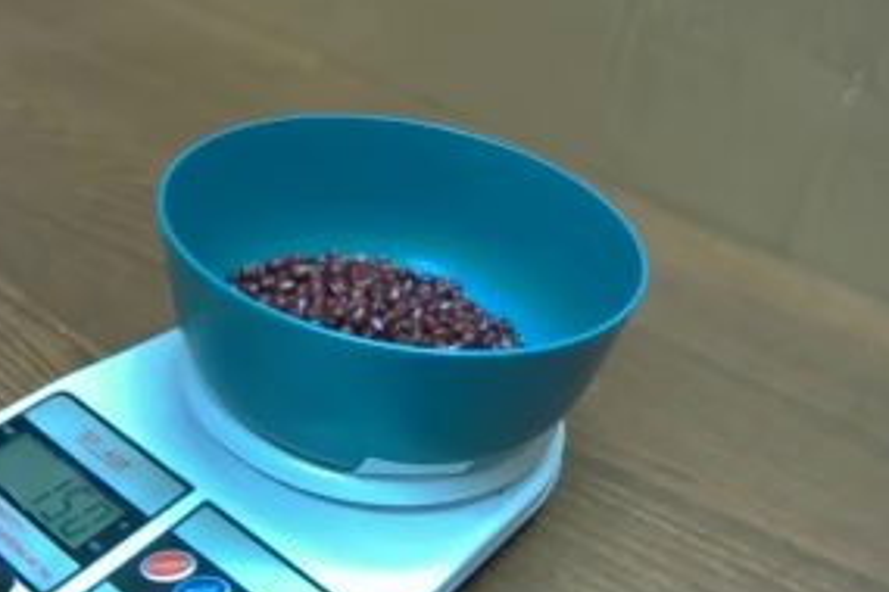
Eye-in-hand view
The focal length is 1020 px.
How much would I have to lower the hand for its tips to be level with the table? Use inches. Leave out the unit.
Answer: 7.5
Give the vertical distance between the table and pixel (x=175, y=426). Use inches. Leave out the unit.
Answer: 0.9
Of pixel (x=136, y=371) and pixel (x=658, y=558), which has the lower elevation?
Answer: pixel (x=658, y=558)
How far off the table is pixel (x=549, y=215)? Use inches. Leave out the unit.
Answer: 3.5
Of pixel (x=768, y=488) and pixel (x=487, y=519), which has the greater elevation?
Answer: pixel (x=487, y=519)
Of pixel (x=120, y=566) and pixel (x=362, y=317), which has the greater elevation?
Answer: pixel (x=362, y=317)
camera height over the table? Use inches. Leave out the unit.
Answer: 10.3
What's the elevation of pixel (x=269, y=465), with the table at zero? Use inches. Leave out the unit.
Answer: 1.4
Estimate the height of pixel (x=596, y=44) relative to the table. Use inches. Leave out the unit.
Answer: 3.3
